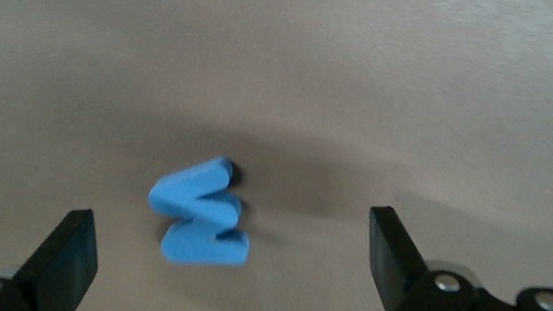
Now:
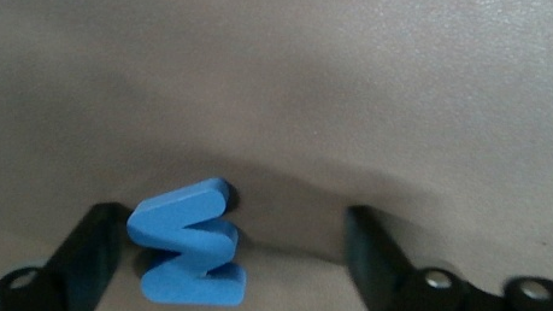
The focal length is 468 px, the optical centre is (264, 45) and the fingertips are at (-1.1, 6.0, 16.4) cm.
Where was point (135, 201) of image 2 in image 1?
[155, 178]
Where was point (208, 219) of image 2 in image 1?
[215, 191]
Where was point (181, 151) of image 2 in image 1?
[192, 135]
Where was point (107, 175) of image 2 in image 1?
[129, 153]
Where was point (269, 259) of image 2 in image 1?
[268, 225]
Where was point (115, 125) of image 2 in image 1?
[136, 113]
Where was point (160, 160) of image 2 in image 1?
[176, 141]
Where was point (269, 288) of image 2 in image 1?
[269, 249]
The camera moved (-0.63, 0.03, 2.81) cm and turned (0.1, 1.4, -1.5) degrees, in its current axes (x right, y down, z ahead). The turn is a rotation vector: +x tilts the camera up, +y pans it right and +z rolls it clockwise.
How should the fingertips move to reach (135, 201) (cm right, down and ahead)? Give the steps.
Same point in image 1: (155, 178)
Lens distortion: small
Without the rotation = (155, 178) rotated by (-0.1, -1.4, 1.5) degrees = (139, 177)
Disparity in y = 177 − 201 = -24 px
Pixels from centre = 177 − 45 = 132 px
Depth = (focal length × move down − pixels from centre × move ahead) / disparity = (468 × 0.03 − 132 × 2.81) / (-24) = (14.04 − 370.92) / (-24) = -356.88 / (-24) = 14.9 cm
Right of the camera = (x − centre x) × depth / focal length = (135 − 264) × 14.9 / 468 = -4.1 cm
Down from the camera = (y − centre y) × depth / focal length = (201 − 45) × 14.9 / 468 = 5.0 cm
From the fingertips = (right, down, depth) − fingertips = (-4.1, 5.0, 14.9) − (-1.1, 6.0, 16.4) = (-3.0, -1.0, -1.5) cm
If I closed now, would that point be between the fingertips? maybe
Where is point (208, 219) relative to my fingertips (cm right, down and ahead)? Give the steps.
Same point in image 1: (215, 191)
Lens distortion: small
Without the rotation = (215, 191) rotated by (-0.1, -1.4, 1.5) degrees = (200, 191)
Disparity in y = 191 − 219 = -28 px
Pixels from centre = 191 − 45 = 146 px
Depth = (focal length × move down − pixels from centre × move ahead) / disparity = (468 × 0.03 − 146 × 2.81) / (-28) = (14.04 − 410.26) / (-28) = -396.22 / (-28) = 14.2 cm
Right of the camera = (x − centre x) × depth / focal length = (208 − 264) × 14.2 / 468 = -1.7 cm
Down from the camera = (y − centre y) × depth / focal length = (219 − 45) × 14.2 / 468 = 5.3 cm
From the fingertips = (right, down, depth) − fingertips = (-1.7, 5.3, 14.2) − (-1.1, 6.0, 16.4) = (-0.6, -0.7, -2.2) cm
If I closed now, would that point be between the fingertips? yes
